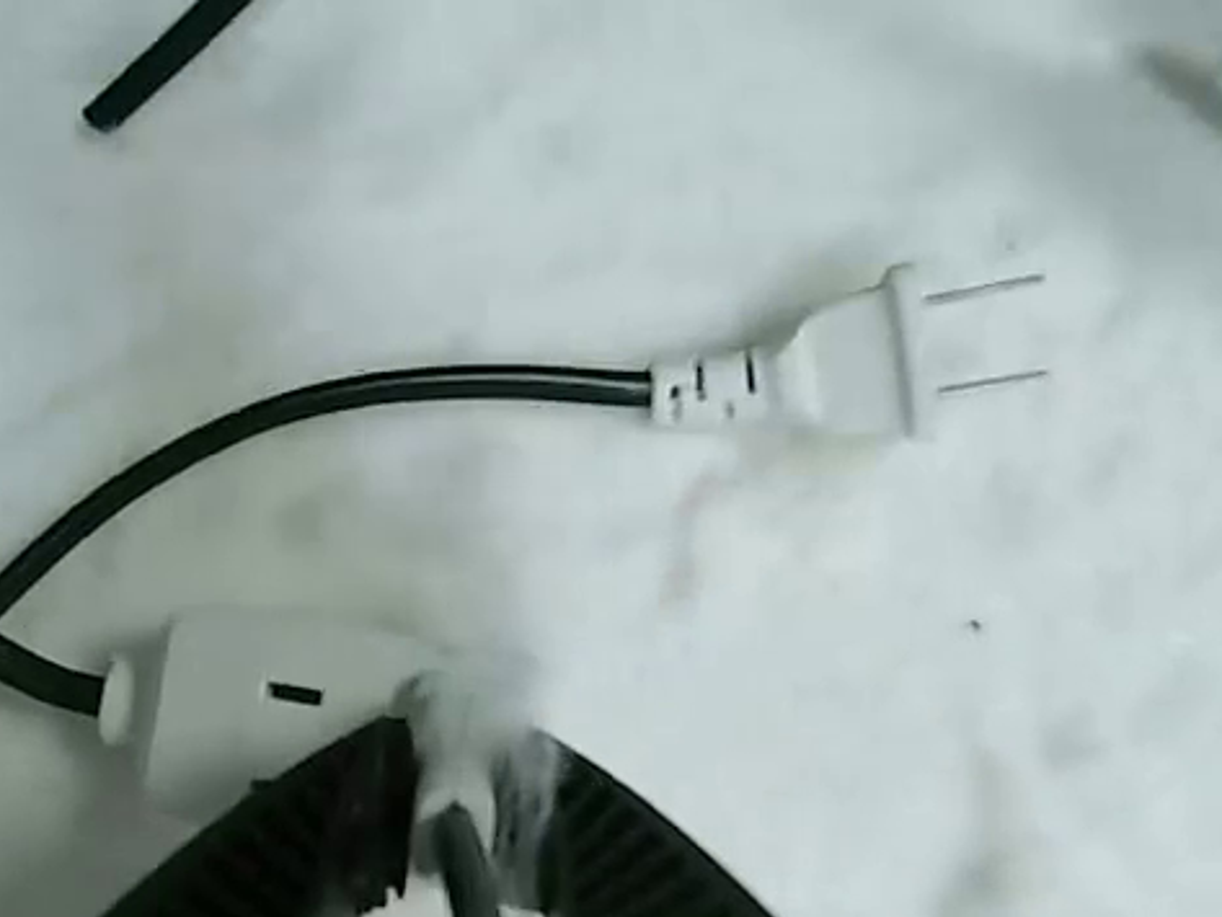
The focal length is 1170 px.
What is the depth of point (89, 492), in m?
0.159
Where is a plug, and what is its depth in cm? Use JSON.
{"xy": [869, 362], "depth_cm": 15.8}
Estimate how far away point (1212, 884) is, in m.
0.151
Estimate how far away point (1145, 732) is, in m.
0.153
